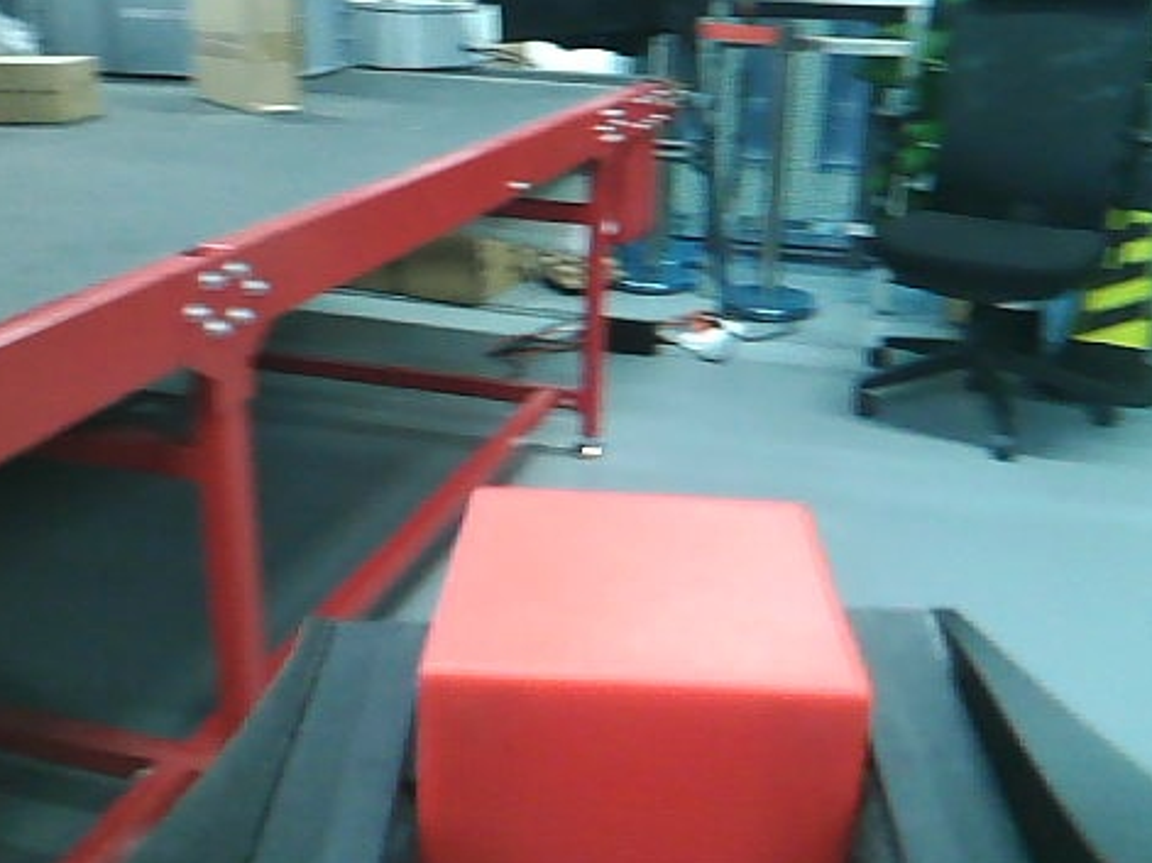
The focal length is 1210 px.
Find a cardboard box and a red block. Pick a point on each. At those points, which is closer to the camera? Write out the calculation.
Cardboard box: pixel (250, 50), depth ≈ 213.7 cm
Red block: pixel (646, 693), depth ≈ 9.5 cm
Compare the depths: 9.5 < 213.7
Closer to the camera: red block
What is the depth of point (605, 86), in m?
2.682
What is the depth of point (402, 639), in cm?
11.2
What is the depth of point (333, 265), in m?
1.447
